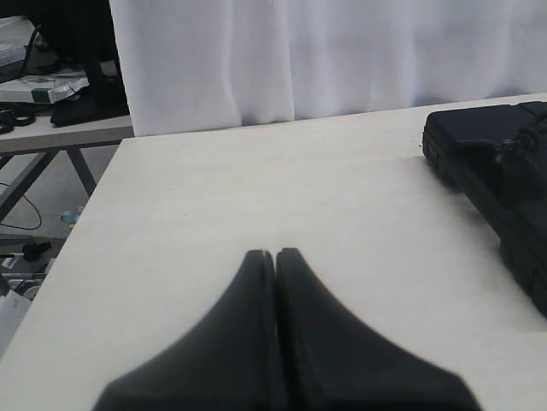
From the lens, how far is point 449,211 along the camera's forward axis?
0.44 m

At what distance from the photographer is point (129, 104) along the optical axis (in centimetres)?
66.2

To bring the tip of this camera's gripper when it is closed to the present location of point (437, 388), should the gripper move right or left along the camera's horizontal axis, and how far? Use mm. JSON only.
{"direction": "right", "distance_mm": 19}

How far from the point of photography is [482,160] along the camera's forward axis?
454mm

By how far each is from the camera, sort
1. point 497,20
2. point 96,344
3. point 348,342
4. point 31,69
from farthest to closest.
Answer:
point 31,69 > point 497,20 > point 96,344 > point 348,342

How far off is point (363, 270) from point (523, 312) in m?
0.12

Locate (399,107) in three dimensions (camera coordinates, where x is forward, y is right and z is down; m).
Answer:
(0.690, 0.208, -0.128)

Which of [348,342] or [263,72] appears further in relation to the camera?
[263,72]

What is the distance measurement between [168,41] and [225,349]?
0.61 meters

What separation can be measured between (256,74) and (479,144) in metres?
0.34

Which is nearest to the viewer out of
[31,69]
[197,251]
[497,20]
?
[197,251]

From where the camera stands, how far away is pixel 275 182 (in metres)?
0.53

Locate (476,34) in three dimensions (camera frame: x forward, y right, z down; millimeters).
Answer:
(640, 307, -228)

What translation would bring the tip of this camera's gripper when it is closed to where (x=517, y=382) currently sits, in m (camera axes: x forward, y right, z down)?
(0.160, 0.160, 0.097)

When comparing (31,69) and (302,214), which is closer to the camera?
(302,214)

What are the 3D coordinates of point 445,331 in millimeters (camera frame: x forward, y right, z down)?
(318, 130, 109)

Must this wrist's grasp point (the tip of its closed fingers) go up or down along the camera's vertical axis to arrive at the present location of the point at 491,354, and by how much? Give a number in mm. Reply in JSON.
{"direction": "down", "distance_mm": 86}

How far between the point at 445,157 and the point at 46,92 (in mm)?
667

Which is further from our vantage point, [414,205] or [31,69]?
[31,69]

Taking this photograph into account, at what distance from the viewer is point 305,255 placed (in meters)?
0.41

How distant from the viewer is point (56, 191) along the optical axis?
1.60 m

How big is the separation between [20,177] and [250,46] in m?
0.74

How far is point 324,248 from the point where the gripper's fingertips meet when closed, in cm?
29.7

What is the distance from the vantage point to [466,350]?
303mm

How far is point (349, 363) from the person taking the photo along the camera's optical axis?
0.06m

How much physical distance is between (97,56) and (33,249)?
650 mm

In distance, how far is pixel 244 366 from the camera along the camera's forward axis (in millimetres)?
61
